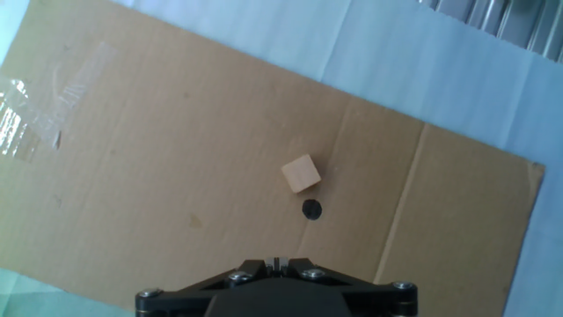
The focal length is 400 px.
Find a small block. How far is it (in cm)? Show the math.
Position in the image: (300, 172)
Opposite edges: (294, 160), (307, 187)
Apparent size = √((307 − 294)² + (187 − 160)²) = 30 px
Real size ≈ 3.0 cm
Distance = focal length × real size / apparent size = 400 × 3.0 / 30 = 40.0 cm
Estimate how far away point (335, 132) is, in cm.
42.0
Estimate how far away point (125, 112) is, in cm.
40.3
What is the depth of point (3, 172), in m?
0.389
